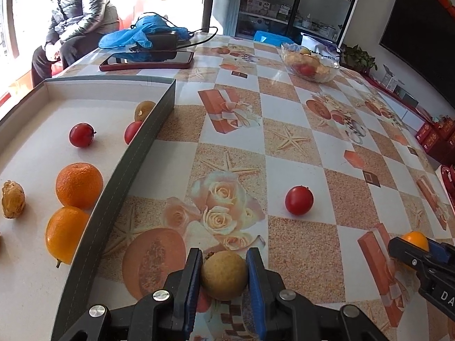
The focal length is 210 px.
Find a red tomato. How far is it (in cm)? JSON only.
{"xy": [298, 201], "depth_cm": 15.1}
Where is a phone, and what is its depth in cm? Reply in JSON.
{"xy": [140, 59], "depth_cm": 28.7}
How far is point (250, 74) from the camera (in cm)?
30.5
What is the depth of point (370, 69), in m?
1.466
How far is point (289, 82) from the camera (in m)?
0.317
